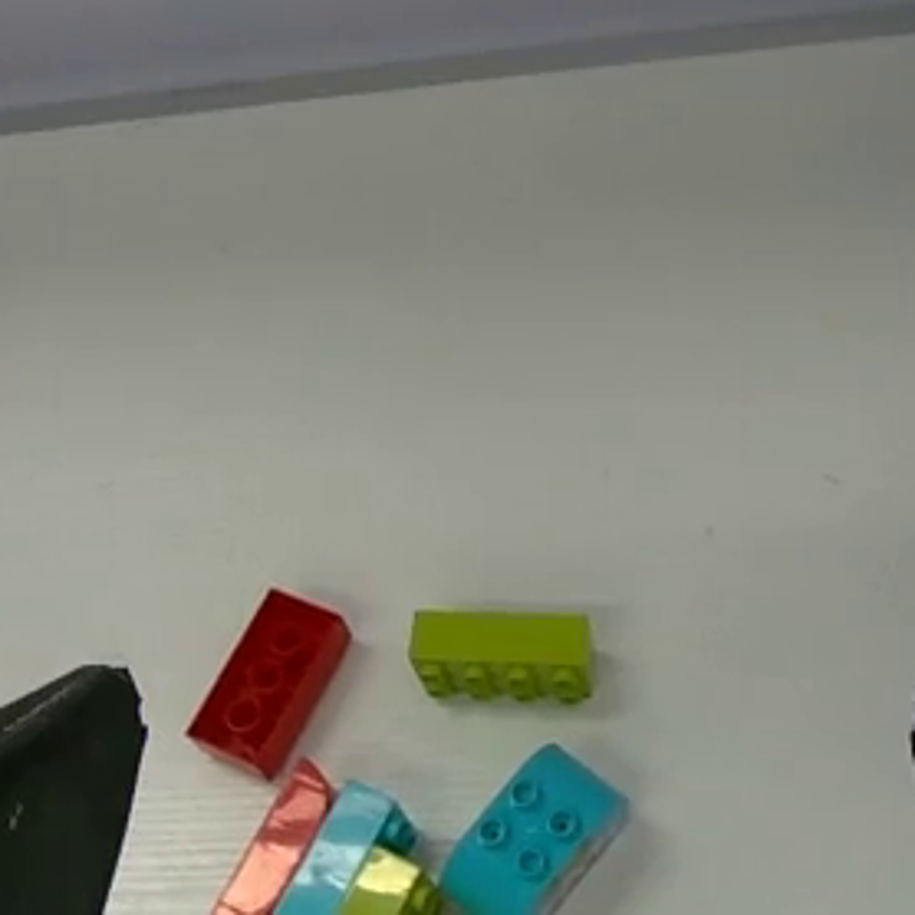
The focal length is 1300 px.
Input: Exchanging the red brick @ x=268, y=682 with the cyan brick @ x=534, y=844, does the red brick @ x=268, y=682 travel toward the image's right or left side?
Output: right
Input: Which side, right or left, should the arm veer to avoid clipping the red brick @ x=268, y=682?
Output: right
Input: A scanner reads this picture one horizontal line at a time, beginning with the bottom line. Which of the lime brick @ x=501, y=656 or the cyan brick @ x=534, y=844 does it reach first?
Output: the cyan brick
